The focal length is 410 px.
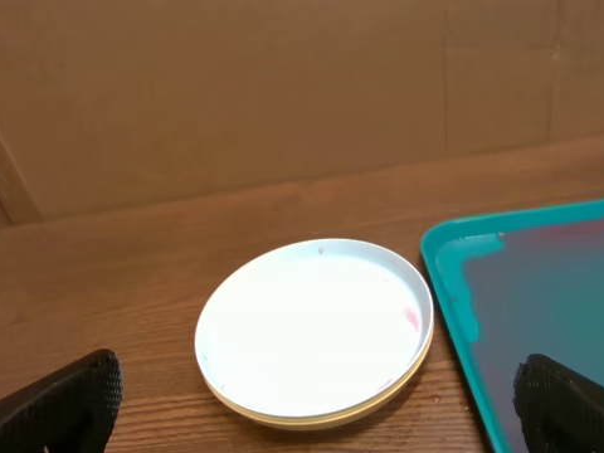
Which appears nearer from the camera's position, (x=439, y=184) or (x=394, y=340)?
(x=394, y=340)

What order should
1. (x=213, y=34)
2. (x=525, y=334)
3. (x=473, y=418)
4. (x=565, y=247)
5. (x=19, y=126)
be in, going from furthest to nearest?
(x=19, y=126) > (x=213, y=34) > (x=565, y=247) > (x=525, y=334) > (x=473, y=418)

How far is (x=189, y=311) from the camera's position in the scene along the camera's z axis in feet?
1.31

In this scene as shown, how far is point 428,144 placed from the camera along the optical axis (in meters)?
0.59

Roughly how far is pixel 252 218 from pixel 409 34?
1.041 feet

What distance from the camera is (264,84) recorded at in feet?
1.87

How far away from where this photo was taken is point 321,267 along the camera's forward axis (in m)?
0.39

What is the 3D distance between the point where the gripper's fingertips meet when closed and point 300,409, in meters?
0.20

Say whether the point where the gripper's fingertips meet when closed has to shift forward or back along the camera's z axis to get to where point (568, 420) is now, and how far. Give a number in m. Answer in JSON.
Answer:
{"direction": "back", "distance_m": 0.021}

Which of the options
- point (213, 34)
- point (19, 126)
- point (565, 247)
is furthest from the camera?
point (19, 126)

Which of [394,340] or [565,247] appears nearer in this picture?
[394,340]

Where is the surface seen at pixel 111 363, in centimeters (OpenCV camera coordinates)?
(-4.3, 3.1, 9.3)

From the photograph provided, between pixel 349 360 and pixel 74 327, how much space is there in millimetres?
285

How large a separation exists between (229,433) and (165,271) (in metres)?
0.24

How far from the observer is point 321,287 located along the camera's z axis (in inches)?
14.66

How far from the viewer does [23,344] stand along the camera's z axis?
1.335 ft

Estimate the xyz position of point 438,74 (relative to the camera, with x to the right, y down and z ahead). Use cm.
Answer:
(18.7, -20.7, 54.9)

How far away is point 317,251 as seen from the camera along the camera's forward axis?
1.305 ft

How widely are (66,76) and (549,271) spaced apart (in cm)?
64.6

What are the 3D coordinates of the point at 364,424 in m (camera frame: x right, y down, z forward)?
(0.040, 0.128, 0.261)

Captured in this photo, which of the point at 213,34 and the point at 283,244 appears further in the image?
the point at 213,34

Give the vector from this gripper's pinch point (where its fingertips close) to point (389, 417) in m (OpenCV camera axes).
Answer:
(0.054, 0.090, 0.167)

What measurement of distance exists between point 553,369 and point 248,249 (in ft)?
1.36

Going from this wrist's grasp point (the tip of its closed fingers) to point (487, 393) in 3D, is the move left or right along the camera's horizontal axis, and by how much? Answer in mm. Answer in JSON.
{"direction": "right", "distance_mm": 117}

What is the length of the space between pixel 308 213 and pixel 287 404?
0.947 feet

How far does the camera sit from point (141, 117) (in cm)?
60.5

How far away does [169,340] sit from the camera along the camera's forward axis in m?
0.37
